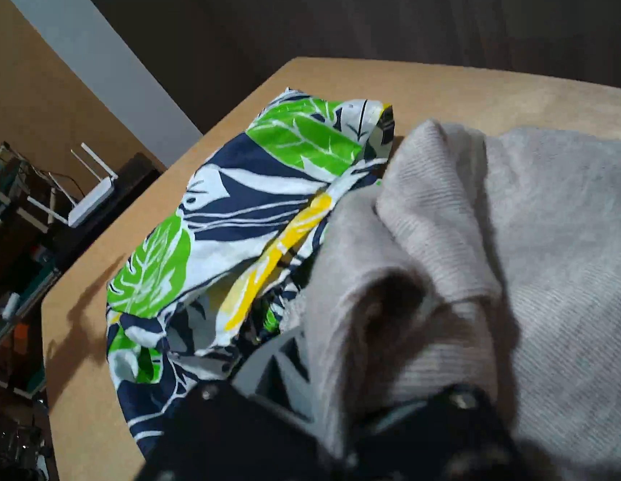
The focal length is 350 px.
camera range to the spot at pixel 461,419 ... 0.069 metres.
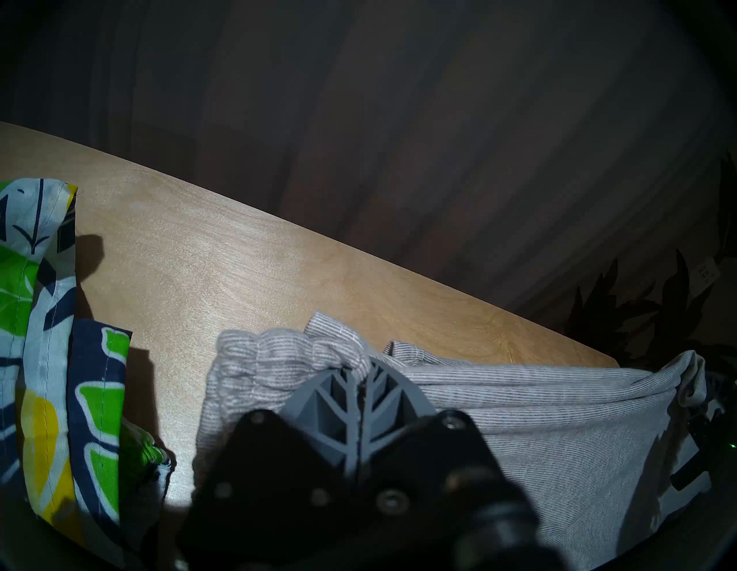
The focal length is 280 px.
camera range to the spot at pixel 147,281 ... 0.158 metres.
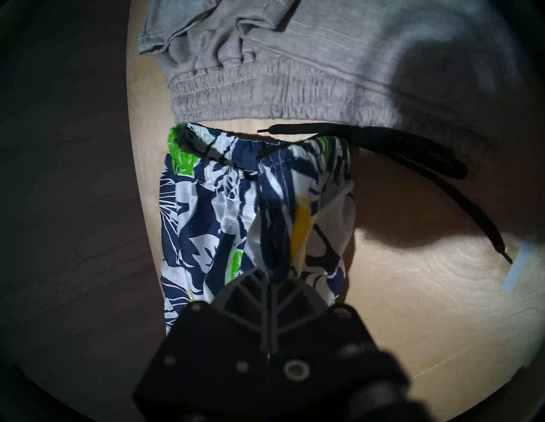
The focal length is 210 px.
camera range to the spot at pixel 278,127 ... 0.167 metres.
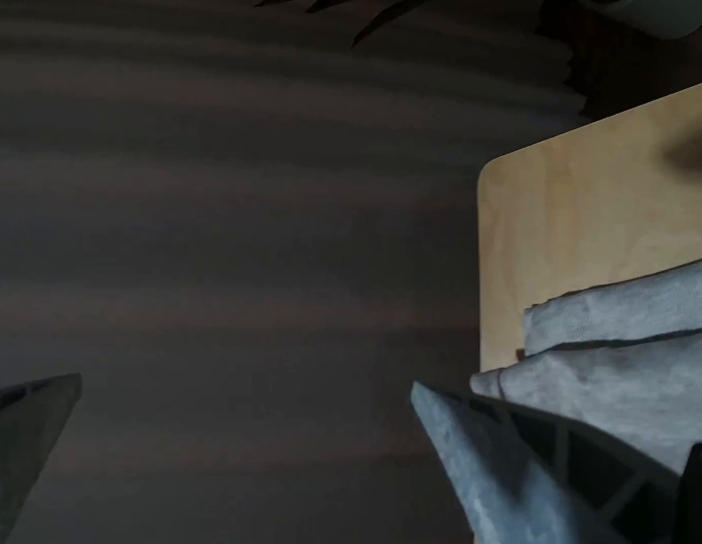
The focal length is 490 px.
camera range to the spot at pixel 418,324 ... 0.960 metres.
